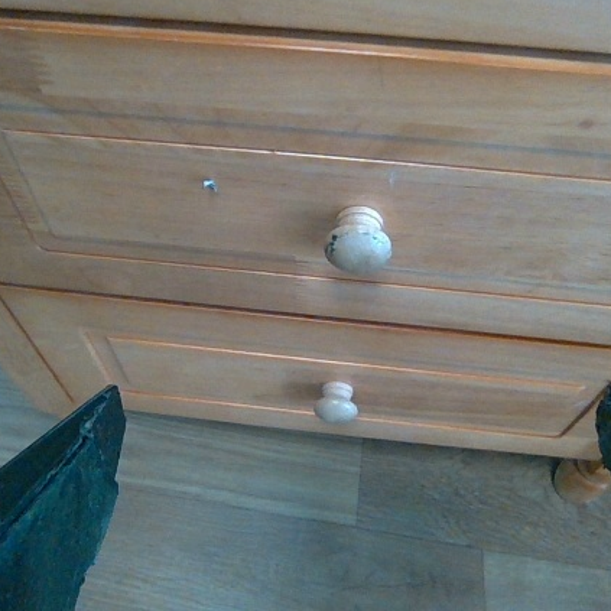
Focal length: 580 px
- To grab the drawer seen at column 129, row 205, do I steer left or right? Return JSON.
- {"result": "left"}
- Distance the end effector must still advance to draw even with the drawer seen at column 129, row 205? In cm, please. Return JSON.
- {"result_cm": 13.8}
